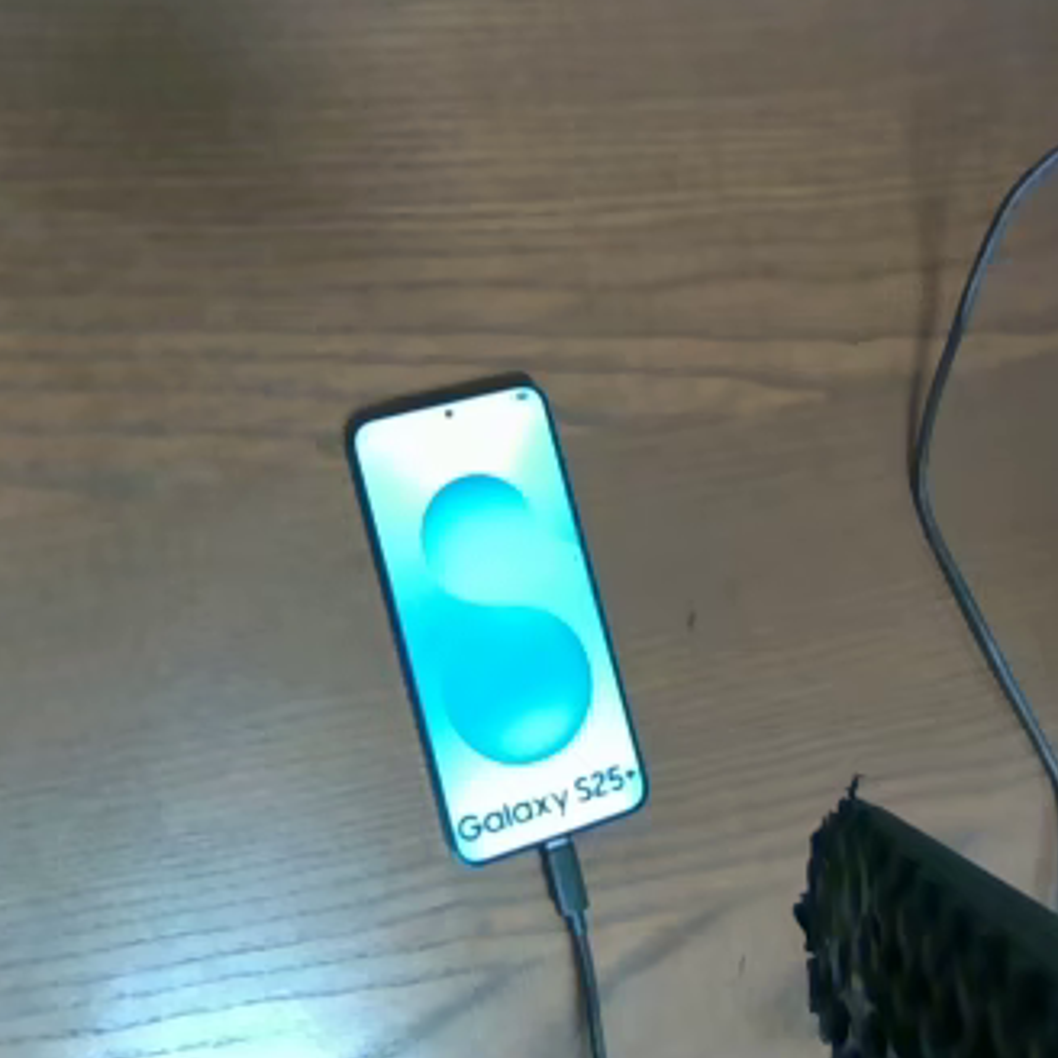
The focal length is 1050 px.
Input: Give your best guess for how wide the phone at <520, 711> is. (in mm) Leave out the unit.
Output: 74
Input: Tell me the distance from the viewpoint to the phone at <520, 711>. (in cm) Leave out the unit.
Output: 36.5
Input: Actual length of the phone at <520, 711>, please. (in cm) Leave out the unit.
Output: 16.2
